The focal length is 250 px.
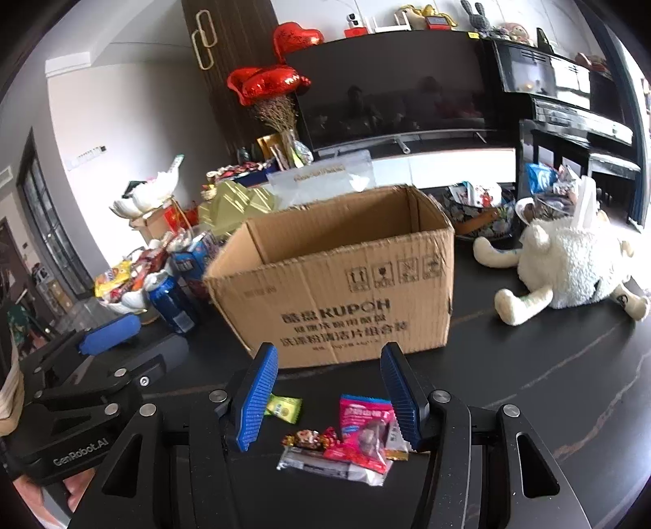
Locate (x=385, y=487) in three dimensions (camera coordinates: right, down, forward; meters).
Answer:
(0.049, 0.184, 0.162)

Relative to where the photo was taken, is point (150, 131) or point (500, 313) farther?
point (150, 131)

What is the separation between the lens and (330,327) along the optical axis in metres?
0.240

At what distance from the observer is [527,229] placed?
0.905ft

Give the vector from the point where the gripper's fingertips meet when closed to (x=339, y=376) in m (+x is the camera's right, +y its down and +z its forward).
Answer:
(0.011, 0.074, 0.145)

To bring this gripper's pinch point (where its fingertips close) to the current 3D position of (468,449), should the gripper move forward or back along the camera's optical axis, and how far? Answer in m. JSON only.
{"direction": "back", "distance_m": 0.080}

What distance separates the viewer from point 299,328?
0.796ft

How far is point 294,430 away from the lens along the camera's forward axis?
9.08 inches

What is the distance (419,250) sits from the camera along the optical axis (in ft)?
0.605

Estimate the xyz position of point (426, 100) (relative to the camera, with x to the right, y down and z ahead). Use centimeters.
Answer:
(58.3, -107.9, 113.8)

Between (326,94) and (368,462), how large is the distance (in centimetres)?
162.9

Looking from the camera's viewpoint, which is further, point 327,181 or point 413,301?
point 327,181

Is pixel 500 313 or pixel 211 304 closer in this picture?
pixel 500 313

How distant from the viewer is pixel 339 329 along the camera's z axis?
0.241 m

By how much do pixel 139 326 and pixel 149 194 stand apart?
0.401 meters

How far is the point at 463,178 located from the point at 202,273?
1.332 meters

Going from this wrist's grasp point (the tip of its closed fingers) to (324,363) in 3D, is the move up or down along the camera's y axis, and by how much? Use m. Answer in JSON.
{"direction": "down", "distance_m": 0.059}

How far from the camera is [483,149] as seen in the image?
1.016 m

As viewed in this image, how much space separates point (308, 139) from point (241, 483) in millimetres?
1617

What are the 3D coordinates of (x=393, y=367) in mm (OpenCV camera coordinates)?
(26, 36, 96)

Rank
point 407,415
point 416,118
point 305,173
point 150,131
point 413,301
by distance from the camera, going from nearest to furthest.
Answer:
point 407,415
point 413,301
point 305,173
point 416,118
point 150,131

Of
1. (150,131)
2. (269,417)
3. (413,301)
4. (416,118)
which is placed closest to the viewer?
(413,301)

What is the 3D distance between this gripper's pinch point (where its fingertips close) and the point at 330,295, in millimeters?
89

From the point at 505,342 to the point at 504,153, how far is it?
1.307m

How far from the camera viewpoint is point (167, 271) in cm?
40.5

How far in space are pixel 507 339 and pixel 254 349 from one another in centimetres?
30.1

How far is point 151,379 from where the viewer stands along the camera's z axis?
0.315ft
